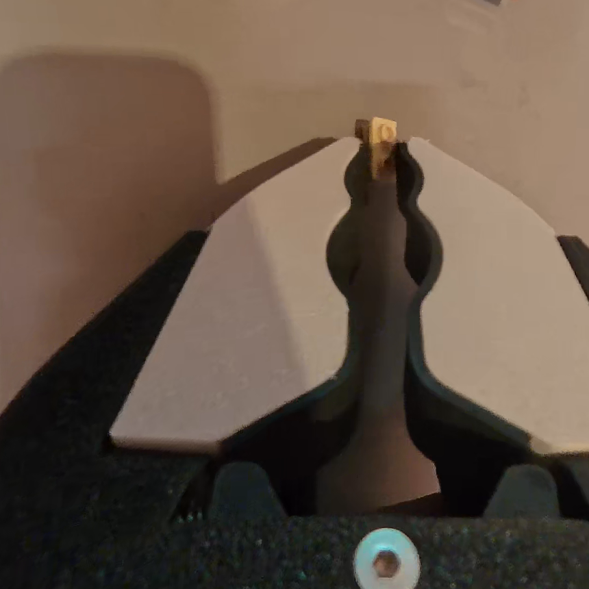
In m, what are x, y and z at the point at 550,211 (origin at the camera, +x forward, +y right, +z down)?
(0.153, 0.077, -0.025)

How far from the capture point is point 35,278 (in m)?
0.133

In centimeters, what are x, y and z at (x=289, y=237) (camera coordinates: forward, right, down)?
(9.6, 0.0, -1.0)

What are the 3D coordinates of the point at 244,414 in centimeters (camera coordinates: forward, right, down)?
(7.2, -0.5, 1.3)

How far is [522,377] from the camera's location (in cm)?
7.1

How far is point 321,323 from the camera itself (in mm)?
81

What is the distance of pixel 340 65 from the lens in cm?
14.0

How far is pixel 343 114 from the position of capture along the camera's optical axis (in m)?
0.141

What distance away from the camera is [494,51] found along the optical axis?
14.7 centimetres

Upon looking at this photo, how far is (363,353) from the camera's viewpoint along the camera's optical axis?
0.147 m

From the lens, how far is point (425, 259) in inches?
3.82

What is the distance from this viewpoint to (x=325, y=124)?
0.460 feet
